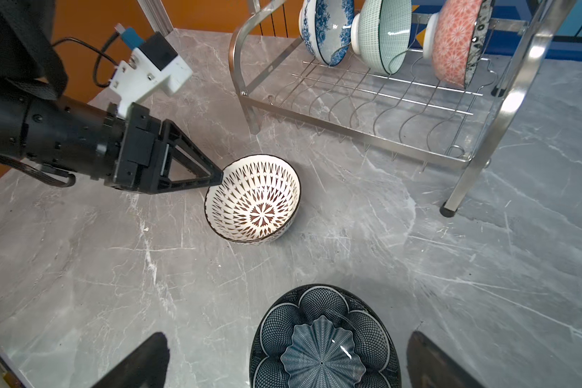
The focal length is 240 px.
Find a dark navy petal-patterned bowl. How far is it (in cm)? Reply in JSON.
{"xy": [324, 359], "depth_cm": 22.5}
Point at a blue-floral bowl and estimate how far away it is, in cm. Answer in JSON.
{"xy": [326, 29], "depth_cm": 40.6}
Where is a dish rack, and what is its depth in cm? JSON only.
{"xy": [505, 110], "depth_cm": 19.0}
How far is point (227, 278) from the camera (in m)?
0.295
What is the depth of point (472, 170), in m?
0.229
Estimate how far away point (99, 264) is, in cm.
33.7
